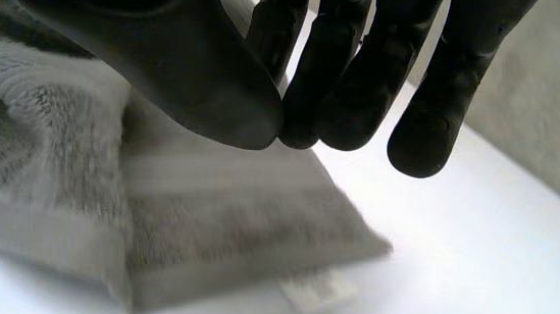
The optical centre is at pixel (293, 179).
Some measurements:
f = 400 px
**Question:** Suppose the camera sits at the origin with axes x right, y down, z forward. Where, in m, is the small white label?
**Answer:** 0.016, 0.063, 0.228

